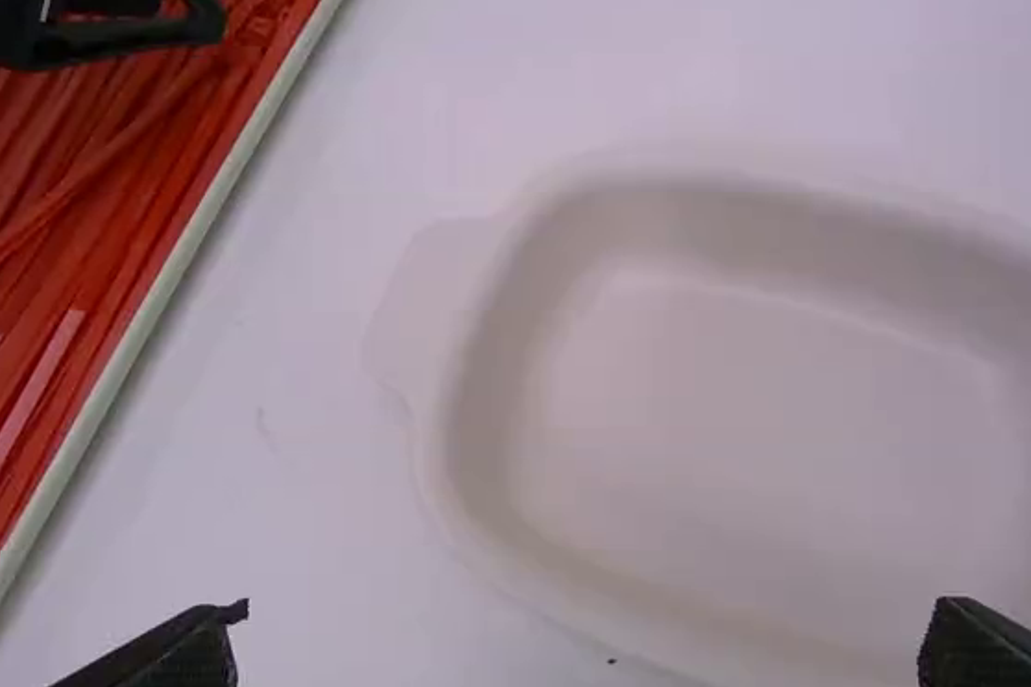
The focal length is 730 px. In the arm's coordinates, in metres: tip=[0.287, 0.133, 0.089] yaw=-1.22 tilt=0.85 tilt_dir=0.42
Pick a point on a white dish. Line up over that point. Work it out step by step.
White dish: at (734, 416)
Where the gripper would land: (618, 660)
Gap right in the image ≈ 0.038 m
Gap up in the image ≈ 0.075 m
Image right, in the arm's axes = (cos(yaw), sin(yaw)) = (cos(-1.22), sin(-1.22)) = (0.344, -0.939)
Image up, in the arm's axes = (-sin(yaw), cos(yaw)) = (0.939, 0.344)
Move = gap right · image right + gap up · image up = 0.038 · (0.344, -0.939) + 0.075 · (0.939, 0.344) = (0.083, -0.010) m
New position = tip + move = (0.287, 0.133) + (0.083, -0.010) = (0.370, 0.123) m
Length of the move = √(0.083² + (-0.010)²) = 0.084 m
Already lined up (within 0.02 m)? 0.084 ≥ 0.02, so no
